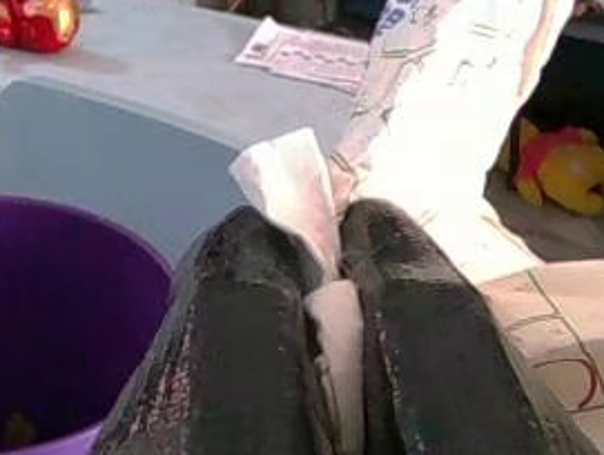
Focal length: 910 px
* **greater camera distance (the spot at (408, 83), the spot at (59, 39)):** the spot at (59, 39)
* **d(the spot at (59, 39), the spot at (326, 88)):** 37.9 centimeters
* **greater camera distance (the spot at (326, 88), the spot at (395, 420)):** the spot at (326, 88)
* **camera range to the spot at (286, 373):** 6.4 centimeters
